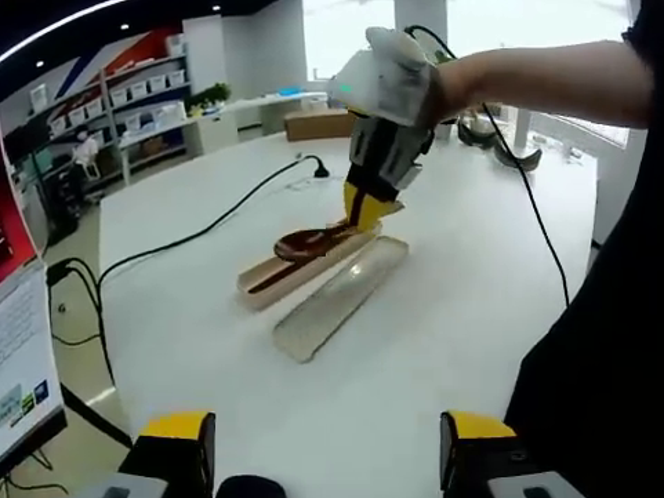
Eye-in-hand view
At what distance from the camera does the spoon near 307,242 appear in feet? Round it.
1ft.

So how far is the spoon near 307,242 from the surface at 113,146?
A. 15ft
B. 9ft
A

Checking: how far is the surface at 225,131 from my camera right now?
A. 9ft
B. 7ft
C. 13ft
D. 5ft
A

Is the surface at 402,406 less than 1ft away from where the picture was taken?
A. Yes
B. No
A

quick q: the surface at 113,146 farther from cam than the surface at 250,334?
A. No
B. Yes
B

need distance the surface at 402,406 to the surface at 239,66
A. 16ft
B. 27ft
A

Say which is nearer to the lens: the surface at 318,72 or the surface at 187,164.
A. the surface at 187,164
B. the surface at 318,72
A

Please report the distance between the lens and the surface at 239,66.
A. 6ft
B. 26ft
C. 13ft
C

